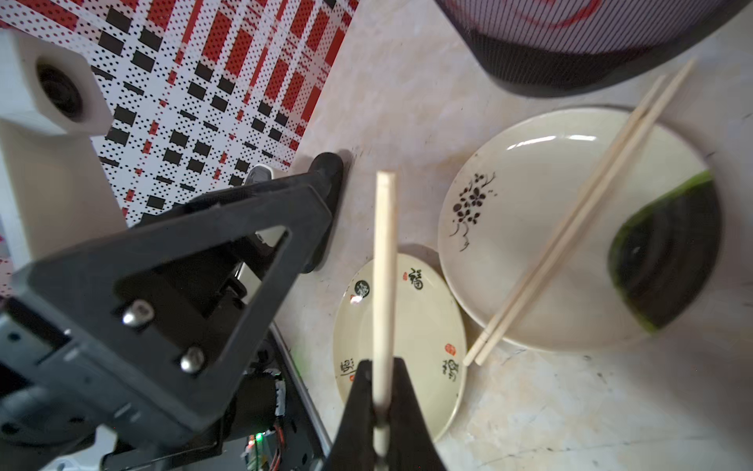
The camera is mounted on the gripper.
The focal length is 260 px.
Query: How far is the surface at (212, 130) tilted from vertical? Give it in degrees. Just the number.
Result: 2
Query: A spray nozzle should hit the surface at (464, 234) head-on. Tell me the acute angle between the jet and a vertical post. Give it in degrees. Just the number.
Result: 18
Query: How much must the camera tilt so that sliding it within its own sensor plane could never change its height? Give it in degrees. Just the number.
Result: 46
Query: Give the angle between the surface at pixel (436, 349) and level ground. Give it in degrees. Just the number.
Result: 1
